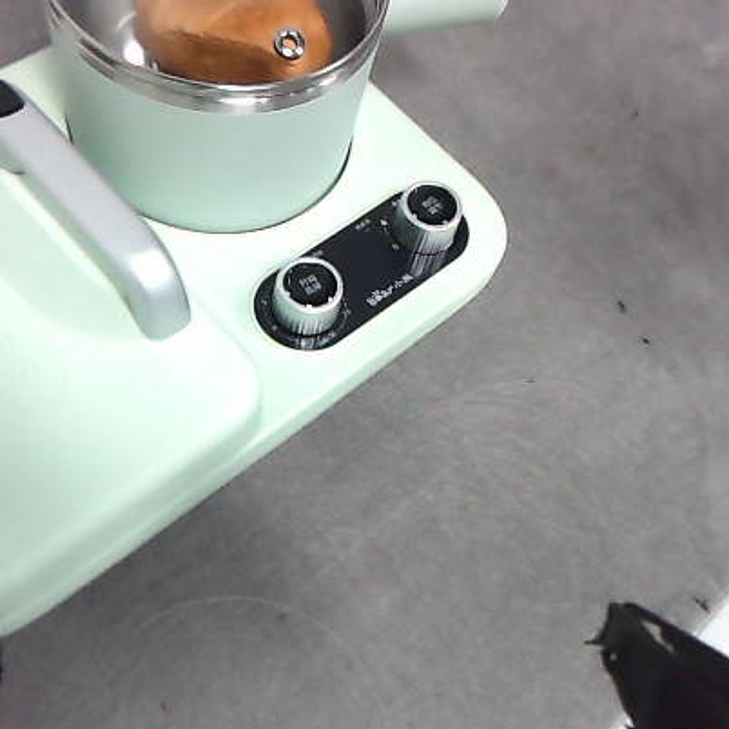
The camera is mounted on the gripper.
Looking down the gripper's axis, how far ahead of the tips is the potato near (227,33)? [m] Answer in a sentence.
For the fingertips to be even with the potato near (227,33), the arm must advance 0.306 meters.
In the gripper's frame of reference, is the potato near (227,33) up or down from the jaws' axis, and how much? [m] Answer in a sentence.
The TCP, moving up or down in gripper coordinates to center on the potato near (227,33), needs to go 0.110 meters up.
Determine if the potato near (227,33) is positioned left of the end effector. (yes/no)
Yes
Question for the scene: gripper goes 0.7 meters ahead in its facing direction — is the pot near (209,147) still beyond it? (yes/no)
No
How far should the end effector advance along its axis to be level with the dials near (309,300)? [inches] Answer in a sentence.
The forward distance from the fingertips along the approach axis to the dials near (309,300) is 11.3 inches.
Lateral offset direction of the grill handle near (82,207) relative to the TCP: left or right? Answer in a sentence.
For alignment with the grill handle near (82,207), the direction of travel is left.
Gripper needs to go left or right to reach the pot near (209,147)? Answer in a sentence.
From the hand's current position, the pot near (209,147) is to the left.
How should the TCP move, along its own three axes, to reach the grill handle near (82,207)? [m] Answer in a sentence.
In the end effector's own frame, reaching the grill handle near (82,207) takes a move of 0.091 meters left, 0.040 meters up and 0.242 meters forward.
